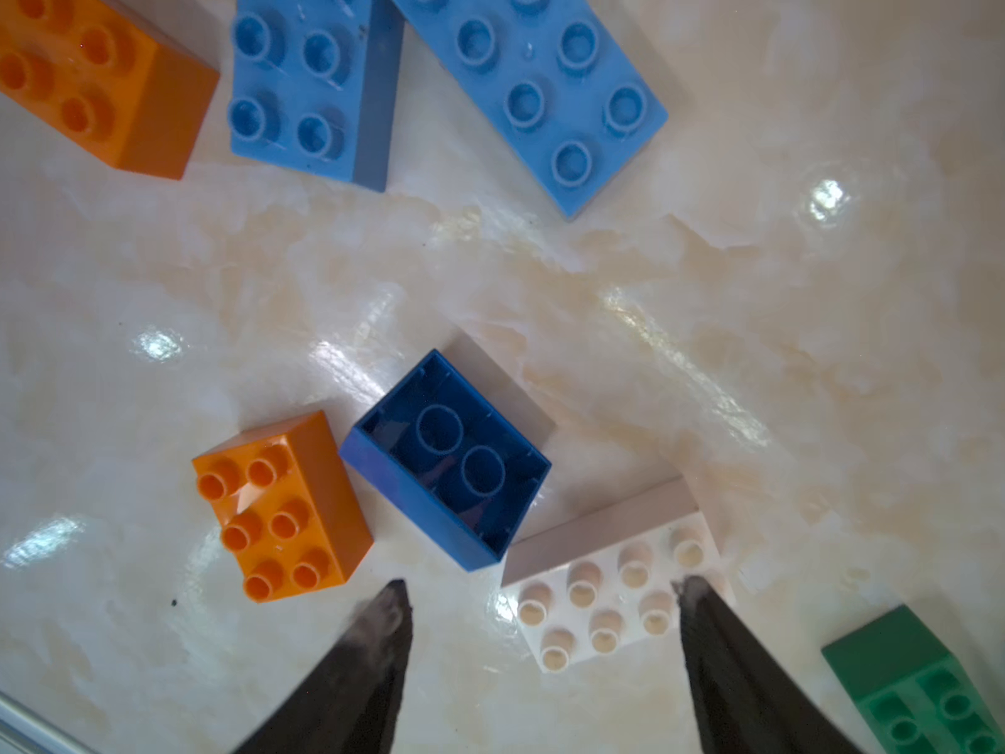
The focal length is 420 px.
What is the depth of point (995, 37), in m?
0.108
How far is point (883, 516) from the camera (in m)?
0.136
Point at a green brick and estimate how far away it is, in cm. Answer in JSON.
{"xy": [912, 692], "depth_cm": 12.8}
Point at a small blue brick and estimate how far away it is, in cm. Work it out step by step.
Location: (431, 446)
Endpoints: (383, 398), (516, 530)
Size in the image = sqrt((516 - 383)^2 + (530 - 398)^2) = 187 px
Physical size ≈ 4.8 cm
Distance from the camera = focal length * physical size / size in the image = 420 * 4.8 / 187 = 10.8 cm
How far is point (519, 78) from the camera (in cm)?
9.8
